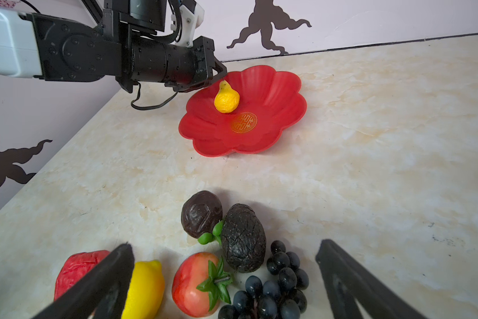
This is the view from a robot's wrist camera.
Width across the yellow pear, please.
5 cm.
Can you tell me which is farther away, the red flower-shaped fruit bowl or the strawberry?
The red flower-shaped fruit bowl.
Find the depth of the yellow pear.
42 cm.
In three-dimensional space, how far apart are the yellow pear located at (226, 99) and the red flower-shaped fruit bowl located at (273, 103)?
10 cm.
